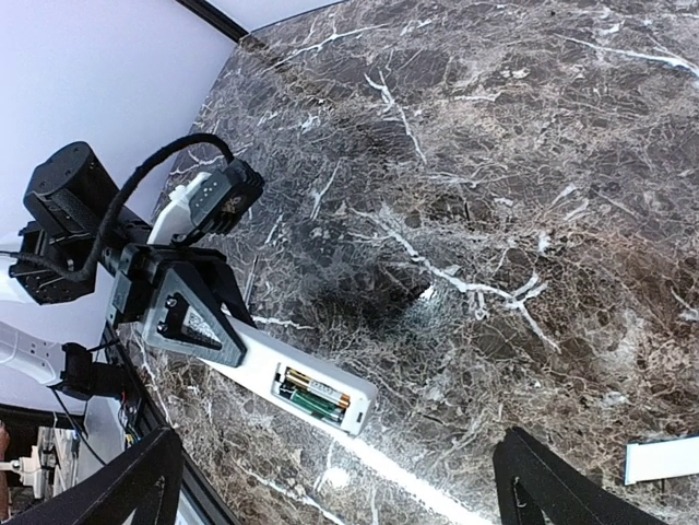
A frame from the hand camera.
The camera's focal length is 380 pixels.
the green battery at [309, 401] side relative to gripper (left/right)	left
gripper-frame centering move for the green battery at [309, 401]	left 2cm / down 8cm
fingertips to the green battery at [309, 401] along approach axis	10cm
